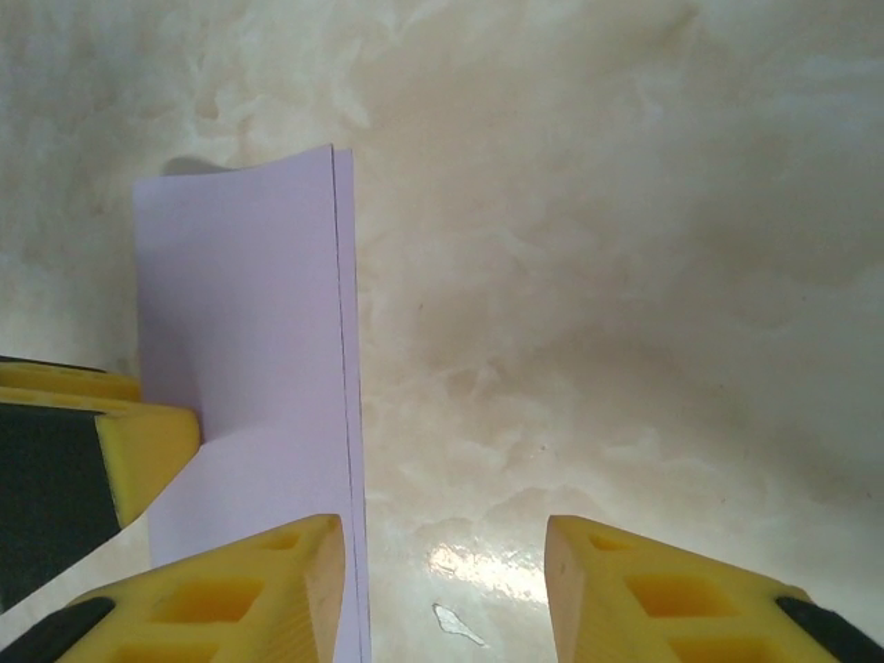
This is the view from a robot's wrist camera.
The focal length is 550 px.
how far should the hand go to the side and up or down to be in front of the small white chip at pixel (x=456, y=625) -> right by 0.003 m; down by 0.064 m
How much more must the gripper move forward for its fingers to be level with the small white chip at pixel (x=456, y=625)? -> 0.031 m
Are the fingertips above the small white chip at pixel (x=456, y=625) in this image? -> yes
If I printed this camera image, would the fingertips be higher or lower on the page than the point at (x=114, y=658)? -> higher
